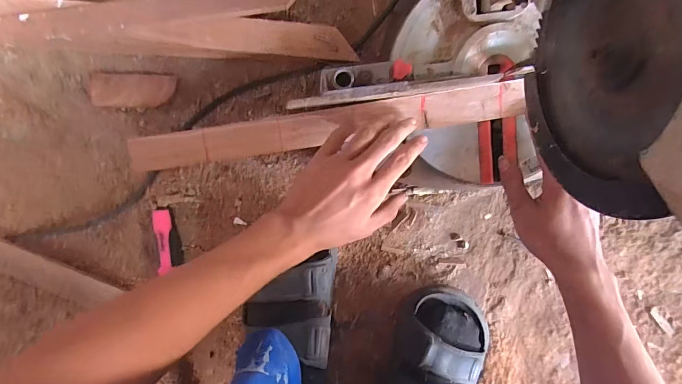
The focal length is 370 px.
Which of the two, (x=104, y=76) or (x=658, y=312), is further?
(x=658, y=312)

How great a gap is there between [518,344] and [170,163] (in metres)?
0.485

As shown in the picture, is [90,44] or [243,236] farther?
[90,44]

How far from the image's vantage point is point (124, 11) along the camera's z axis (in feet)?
1.235

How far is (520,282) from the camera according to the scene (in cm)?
48.3

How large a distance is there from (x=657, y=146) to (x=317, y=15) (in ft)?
1.171

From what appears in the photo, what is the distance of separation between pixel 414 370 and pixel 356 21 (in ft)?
1.348

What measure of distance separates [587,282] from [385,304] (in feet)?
0.748

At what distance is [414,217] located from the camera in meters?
0.464

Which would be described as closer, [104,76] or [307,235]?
[307,235]

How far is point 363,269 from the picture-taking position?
18.42 inches

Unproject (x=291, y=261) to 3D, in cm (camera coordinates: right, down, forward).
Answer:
(-4.2, 6.0, 31.9)

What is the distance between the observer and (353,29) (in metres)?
0.432

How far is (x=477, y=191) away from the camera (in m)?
0.464

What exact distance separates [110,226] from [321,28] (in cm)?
34.9

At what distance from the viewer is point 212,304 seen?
275mm

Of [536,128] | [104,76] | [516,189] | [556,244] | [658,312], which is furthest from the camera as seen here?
[658,312]

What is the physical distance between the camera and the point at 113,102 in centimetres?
42.9

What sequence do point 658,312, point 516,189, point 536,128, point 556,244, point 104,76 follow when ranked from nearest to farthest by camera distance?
point 536,128 < point 556,244 < point 516,189 < point 104,76 < point 658,312

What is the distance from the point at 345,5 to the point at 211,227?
0.309 metres

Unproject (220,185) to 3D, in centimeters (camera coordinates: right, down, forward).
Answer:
(-14.7, -0.8, 45.3)

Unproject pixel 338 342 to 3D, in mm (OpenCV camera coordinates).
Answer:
(-3, 192, 473)

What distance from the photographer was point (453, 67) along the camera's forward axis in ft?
1.245
